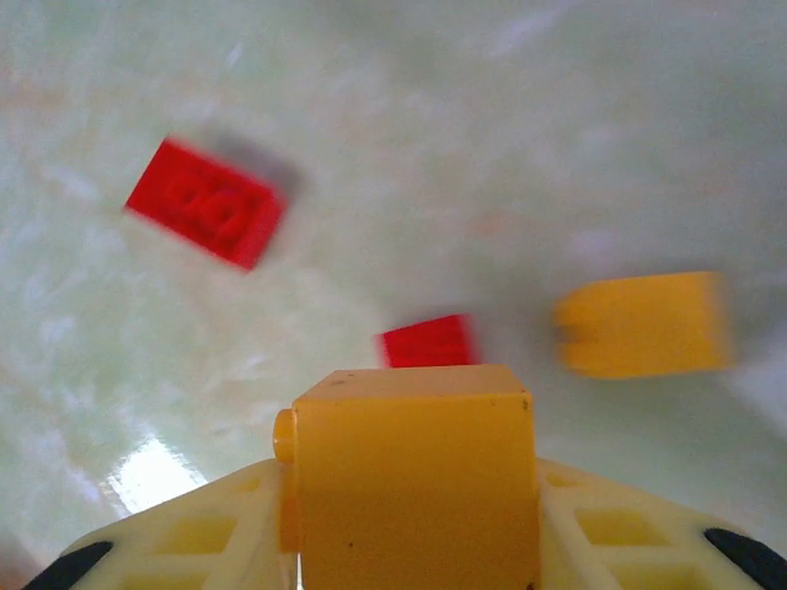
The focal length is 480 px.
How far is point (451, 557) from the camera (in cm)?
7.2
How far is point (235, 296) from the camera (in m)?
0.193
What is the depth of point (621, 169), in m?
0.193
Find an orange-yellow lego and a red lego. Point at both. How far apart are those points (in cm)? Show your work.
Orange-yellow lego: at (412, 429), depth ≈ 7.2 cm
Red lego: at (205, 203), depth ≈ 17.6 cm
Offset across the image ≈ 9.1 cm
Depth offset = 17.6 - 7.2 = 10.4 cm
Straight-line distance = √(offset across the image² + depth offset²) = √(9.1² + 10.4²) = 13.8 cm
